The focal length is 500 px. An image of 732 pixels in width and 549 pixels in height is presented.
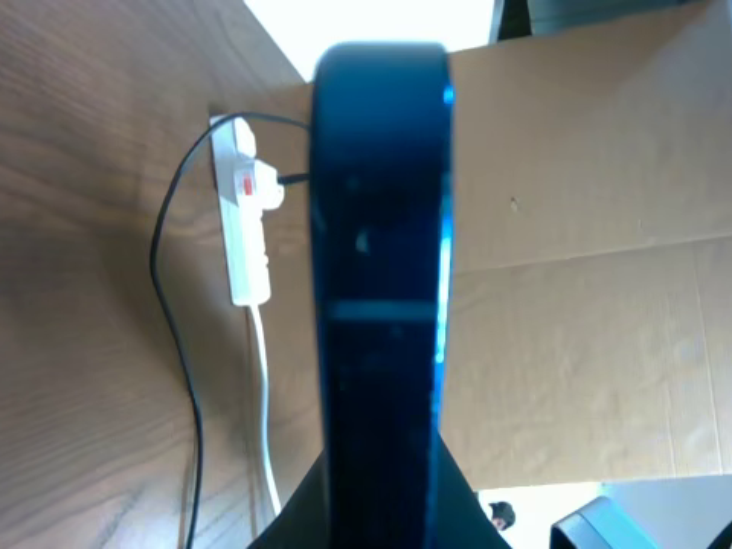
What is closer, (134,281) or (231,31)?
(134,281)

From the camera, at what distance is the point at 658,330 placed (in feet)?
2.742

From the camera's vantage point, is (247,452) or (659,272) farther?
(659,272)

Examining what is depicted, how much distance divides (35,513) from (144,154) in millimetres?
268

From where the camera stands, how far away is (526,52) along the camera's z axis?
2.868 ft

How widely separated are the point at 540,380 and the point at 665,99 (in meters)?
0.536

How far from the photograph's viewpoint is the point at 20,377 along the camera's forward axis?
276 mm

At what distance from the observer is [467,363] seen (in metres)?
0.912

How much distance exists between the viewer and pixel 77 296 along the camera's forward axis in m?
0.324

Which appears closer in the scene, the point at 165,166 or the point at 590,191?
the point at 165,166

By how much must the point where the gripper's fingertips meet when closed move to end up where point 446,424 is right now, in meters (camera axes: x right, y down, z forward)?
(0.147, 0.248, 0.827)

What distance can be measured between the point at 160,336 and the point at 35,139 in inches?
6.65

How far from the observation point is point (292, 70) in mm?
892

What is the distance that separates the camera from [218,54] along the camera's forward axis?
591 mm

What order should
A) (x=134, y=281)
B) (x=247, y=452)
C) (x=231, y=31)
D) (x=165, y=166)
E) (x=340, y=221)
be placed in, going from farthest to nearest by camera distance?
(x=231, y=31), (x=247, y=452), (x=165, y=166), (x=134, y=281), (x=340, y=221)

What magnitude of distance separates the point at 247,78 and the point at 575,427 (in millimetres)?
789

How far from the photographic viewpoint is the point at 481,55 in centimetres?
89.2

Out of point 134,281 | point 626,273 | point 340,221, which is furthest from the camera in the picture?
point 626,273

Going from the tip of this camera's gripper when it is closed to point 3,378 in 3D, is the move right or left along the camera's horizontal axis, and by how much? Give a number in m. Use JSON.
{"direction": "left", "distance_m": 0.192}

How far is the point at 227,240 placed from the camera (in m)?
0.535

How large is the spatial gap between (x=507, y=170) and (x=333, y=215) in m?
0.898

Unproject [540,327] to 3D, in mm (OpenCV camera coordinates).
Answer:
(317, 95, 882)

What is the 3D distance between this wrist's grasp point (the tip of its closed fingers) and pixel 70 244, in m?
0.304

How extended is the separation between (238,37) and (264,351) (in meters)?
0.412

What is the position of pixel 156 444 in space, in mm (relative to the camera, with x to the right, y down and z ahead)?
(-159, 129, 383)

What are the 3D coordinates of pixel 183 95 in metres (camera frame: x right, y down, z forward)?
(-0.179, -0.177, 0.496)

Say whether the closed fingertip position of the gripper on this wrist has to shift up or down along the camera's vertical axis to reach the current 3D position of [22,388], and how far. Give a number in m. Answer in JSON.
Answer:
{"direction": "down", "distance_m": 0.028}
